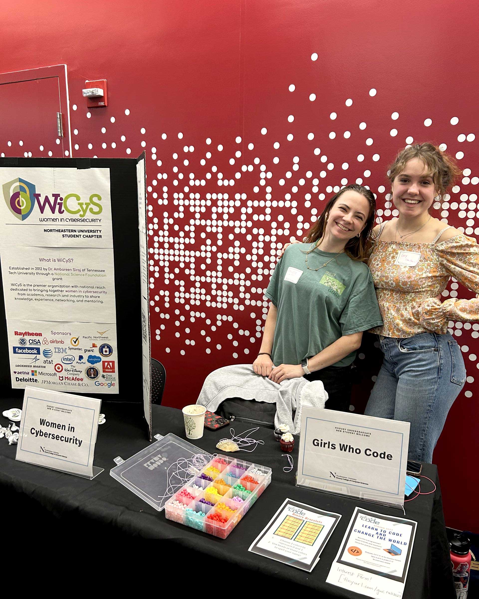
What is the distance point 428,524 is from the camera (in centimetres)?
107

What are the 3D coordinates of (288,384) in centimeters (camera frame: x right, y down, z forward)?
(23, 40, 200)

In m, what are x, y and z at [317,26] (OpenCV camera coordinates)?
(0.40, -1.41, 2.21)

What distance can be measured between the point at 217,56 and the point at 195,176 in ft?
2.27

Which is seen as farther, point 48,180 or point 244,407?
point 244,407

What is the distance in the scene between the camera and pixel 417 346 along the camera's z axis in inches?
74.8

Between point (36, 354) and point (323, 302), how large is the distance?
4.14 ft

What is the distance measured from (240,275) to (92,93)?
158 cm

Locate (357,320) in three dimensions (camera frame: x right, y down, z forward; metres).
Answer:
(0.55, 0.10, 2.00)

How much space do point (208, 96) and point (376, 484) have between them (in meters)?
2.31

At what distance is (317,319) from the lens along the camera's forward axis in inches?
82.0

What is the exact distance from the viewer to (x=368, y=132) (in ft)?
7.20

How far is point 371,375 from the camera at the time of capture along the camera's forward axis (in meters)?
2.38

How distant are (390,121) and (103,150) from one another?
6.29 feet

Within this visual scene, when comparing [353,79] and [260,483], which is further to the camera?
[353,79]

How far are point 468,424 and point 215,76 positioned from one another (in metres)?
2.38

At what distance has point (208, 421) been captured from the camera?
59.8 inches

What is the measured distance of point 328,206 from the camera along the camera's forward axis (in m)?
2.13

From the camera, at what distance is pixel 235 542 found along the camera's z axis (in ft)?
3.26

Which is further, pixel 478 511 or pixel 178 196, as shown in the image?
pixel 178 196

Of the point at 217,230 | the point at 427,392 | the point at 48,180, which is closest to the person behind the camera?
the point at 48,180

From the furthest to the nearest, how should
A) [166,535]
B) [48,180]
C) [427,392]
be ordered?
1. [427,392]
2. [48,180]
3. [166,535]

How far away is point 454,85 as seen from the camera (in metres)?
1.99
